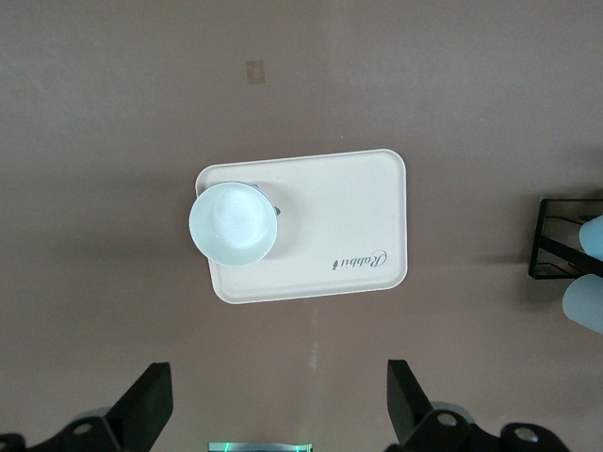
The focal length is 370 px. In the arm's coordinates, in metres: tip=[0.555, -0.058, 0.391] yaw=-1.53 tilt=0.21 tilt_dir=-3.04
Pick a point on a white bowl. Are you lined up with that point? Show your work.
White bowl: at (233, 216)
Where the gripper would land: (293, 193)
Error right in the image ~ -0.088 m
Error up in the image ~ -0.026 m
Image right, in the arm's axes = (cos(yaw), sin(yaw)) = (cos(-1.53), sin(-1.53)) = (0.041, -0.999)
Image up, in the arm's axes = (-sin(yaw), cos(yaw)) = (0.999, 0.041)
Move = error right * image right + error up * image up = -0.088 * (0.041, -0.999) + (-0.026) * (0.999, 0.041) = (-0.030, 0.087) m
Goal = tip + move = (0.555, -0.058) + (-0.030, 0.087) = (0.525, 0.029) m
Distance to move = sqrt((-0.030)**2 + 0.087**2) = 0.092 m
Lined up (within 0.02 m)? 0.092 >= 0.02, so no
